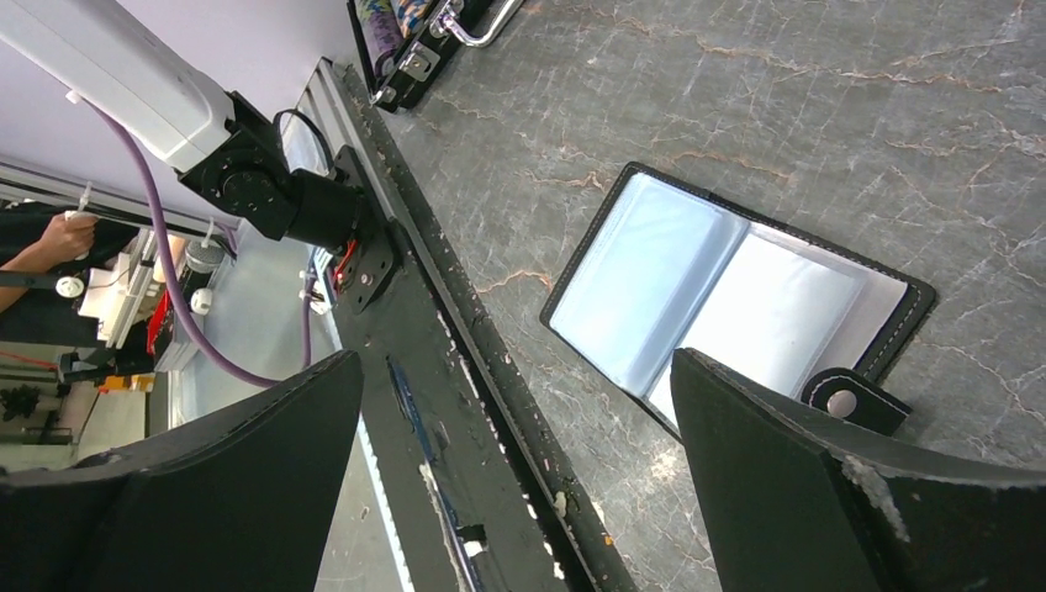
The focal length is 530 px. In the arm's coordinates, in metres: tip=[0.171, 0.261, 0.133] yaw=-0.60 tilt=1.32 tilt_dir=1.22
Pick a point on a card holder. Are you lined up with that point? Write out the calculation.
Card holder: at (695, 276)
Spot straight below the gripper: (710, 403)
Error right in the image ≈ 0.004 m
Error up in the image ≈ 0.056 m
Image right, in the arm's axes = (cos(yaw), sin(yaw)) = (cos(-0.60), sin(-0.60)) = (0.825, -0.565)
Image up, in the arm's axes = (-sin(yaw), cos(yaw)) = (0.565, 0.825)
Move = error right × image right + error up × image up = 0.004 × (0.825, -0.565) + 0.056 × (0.565, 0.825) = (0.035, 0.044) m
Goal = tip + move = (0.171, 0.261) + (0.035, 0.044) = (0.206, 0.305) m
Distance to move = √(0.035² + 0.044²) = 0.056 m
Lined up (within 0.02 m)? 0.056 ≥ 0.02, so no
